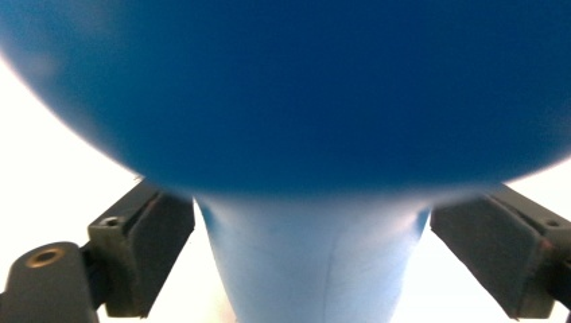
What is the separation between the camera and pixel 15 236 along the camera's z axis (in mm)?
174

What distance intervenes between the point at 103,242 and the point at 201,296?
9.6cm

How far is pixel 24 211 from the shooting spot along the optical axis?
18.4 centimetres

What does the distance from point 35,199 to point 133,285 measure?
180mm

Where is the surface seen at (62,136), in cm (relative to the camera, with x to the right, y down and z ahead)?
(-17.5, -1.9, 22.9)

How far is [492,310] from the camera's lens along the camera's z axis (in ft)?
0.434

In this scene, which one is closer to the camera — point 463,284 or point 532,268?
point 532,268

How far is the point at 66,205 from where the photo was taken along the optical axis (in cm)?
18.6

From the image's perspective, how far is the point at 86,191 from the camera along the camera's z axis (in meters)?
0.192

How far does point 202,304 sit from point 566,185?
0.705 feet

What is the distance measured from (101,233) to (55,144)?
0.705 ft

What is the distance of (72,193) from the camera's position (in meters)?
0.192

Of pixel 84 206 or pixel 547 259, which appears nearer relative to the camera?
pixel 547 259

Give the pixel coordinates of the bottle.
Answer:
[290,101]

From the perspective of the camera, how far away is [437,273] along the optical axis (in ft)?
0.472

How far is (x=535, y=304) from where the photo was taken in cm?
6.3

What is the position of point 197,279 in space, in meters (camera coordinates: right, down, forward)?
(-0.045, 0.061, 0.150)
